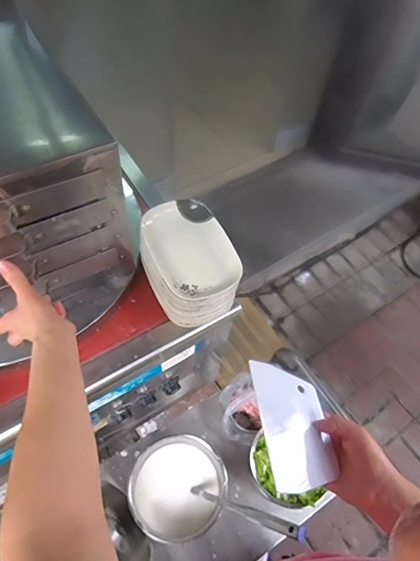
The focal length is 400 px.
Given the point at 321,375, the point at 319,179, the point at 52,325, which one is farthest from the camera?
the point at 319,179

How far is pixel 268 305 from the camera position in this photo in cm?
143.1

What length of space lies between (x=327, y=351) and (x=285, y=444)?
3.278ft

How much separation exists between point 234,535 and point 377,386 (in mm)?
738

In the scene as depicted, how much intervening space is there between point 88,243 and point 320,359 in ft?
3.308

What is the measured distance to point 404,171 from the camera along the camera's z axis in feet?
4.518

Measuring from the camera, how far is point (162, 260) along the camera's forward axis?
2.031 ft

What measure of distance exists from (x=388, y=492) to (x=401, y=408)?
99.7cm

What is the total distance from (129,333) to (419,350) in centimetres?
108.8

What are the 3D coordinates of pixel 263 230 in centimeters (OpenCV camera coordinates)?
(20.1, -18.6, 152.3)

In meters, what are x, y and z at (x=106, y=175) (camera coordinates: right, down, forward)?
(-0.127, -0.130, 0.502)

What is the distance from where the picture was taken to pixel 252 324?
1313mm

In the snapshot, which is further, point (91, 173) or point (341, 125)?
point (341, 125)

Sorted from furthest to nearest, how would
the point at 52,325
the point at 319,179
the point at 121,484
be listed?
the point at 319,179
the point at 121,484
the point at 52,325

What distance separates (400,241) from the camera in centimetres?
150.7

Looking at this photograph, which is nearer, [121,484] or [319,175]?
[121,484]

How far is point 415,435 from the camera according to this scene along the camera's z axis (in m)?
1.240

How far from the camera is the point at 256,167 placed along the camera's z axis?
4.972 ft

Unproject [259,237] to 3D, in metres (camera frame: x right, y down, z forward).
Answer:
(0.188, -0.161, 1.527)

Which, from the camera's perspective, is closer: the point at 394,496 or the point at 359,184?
the point at 394,496

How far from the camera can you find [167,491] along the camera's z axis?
78.3cm

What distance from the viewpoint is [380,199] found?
145.4cm

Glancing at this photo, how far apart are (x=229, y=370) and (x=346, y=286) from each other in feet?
1.766
